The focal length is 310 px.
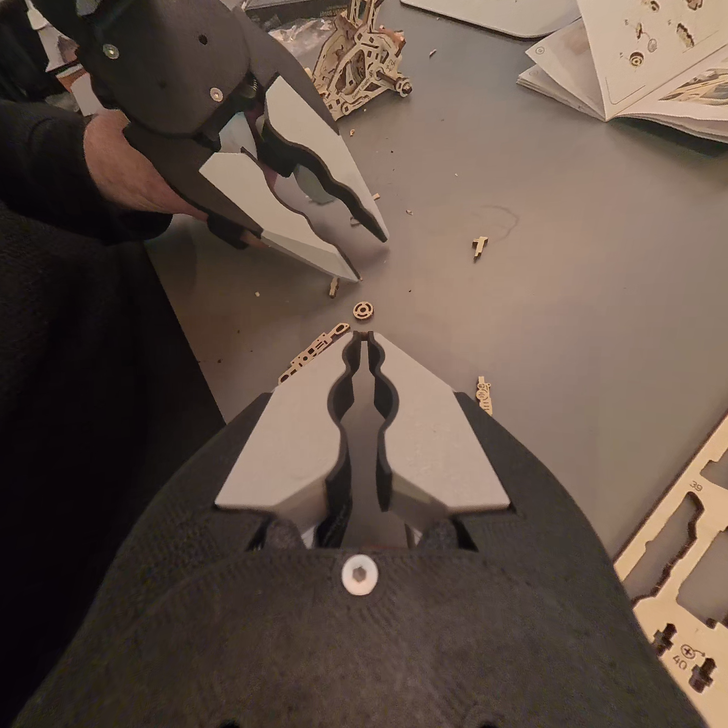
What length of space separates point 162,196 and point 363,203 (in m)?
0.13

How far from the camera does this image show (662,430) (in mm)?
137

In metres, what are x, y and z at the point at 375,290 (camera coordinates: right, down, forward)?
(0.008, -0.049, 0.203)

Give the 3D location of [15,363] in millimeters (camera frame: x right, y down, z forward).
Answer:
(-168, 0, 147)

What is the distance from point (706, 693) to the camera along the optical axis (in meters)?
0.10

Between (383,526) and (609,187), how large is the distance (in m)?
0.25

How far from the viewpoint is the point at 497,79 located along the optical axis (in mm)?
266

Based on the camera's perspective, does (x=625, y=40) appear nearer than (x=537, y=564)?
No

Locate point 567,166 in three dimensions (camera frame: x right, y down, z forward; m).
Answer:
(0.140, -0.136, 0.210)

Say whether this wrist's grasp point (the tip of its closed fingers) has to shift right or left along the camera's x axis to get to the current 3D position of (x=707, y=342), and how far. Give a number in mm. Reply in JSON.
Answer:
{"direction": "right", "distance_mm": 165}

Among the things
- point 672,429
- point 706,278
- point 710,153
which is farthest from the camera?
point 710,153

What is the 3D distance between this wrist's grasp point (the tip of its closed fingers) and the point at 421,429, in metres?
0.08

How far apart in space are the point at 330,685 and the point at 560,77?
356mm

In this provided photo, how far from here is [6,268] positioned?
157mm

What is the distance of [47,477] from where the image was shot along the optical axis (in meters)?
0.15

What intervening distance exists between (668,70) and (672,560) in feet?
1.04

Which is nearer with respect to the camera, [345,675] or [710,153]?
[345,675]

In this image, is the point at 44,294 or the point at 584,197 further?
the point at 584,197

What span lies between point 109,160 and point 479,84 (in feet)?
0.97

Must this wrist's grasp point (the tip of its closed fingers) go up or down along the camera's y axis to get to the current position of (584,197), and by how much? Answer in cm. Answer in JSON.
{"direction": "up", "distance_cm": 9.3}

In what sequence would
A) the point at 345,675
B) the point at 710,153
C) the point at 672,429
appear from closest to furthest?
the point at 345,675 → the point at 672,429 → the point at 710,153

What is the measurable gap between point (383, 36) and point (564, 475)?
0.35 metres

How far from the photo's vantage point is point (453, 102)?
0.27 m

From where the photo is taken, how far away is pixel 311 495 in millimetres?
67

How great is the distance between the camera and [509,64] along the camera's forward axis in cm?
27.1

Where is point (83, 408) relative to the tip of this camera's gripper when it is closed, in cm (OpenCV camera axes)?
(-16.2, 4.0, 2.4)

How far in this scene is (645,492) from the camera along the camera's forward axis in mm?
129
